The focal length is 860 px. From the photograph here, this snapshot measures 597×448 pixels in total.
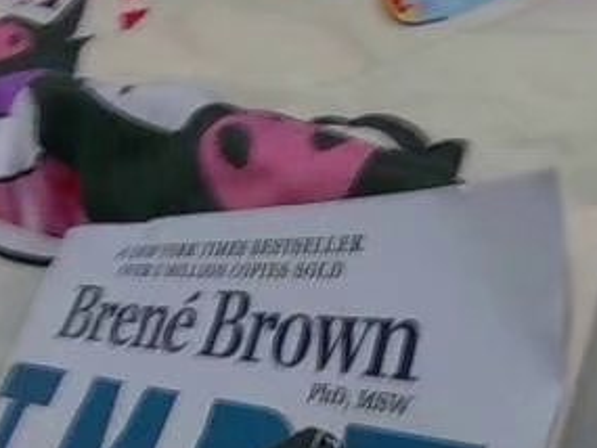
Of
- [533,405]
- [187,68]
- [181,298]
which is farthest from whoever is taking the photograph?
[187,68]

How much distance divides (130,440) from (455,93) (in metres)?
0.140

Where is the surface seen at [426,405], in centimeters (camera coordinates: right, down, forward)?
(1.7, 2.4, 10.9)

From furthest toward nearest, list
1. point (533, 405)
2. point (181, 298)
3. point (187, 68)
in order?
point (187, 68)
point (181, 298)
point (533, 405)

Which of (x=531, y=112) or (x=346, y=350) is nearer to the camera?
(x=346, y=350)

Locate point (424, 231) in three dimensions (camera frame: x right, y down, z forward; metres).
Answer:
(0.019, 0.001, 0.126)

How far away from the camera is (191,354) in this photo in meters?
0.153

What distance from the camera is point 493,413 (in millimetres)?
102

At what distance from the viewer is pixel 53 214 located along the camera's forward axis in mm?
222

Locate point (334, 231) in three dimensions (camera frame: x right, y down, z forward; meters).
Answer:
(0.006, 0.001, 0.141)

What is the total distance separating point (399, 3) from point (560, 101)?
0.274 metres

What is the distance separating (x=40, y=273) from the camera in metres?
0.230

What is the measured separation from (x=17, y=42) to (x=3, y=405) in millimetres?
454

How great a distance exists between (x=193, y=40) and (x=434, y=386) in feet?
1.517

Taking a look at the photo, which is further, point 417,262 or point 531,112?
point 531,112

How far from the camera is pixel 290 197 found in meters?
0.178

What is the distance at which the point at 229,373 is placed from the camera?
0.143 metres

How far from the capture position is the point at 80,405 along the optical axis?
6.66 inches

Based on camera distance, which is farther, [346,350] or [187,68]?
[187,68]

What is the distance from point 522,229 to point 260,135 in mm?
87

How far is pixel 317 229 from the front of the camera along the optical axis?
14.5 cm

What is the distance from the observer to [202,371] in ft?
0.488
